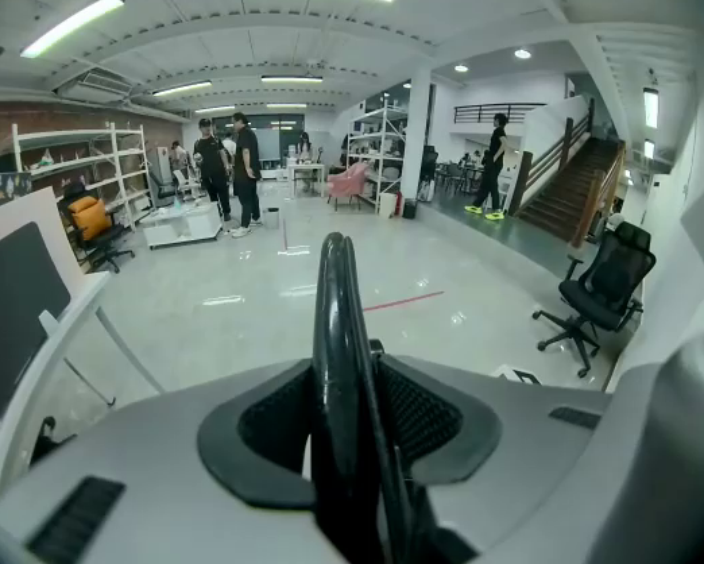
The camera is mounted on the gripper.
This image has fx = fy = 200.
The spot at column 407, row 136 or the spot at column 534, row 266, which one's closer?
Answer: spot at column 534, row 266
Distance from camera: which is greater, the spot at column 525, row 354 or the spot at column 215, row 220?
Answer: spot at column 215, row 220
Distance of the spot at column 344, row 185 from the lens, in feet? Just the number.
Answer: 11.6
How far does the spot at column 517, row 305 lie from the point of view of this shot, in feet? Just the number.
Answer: 5.3
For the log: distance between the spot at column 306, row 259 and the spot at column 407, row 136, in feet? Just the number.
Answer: 9.3
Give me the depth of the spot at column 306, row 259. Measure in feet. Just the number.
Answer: 6.9
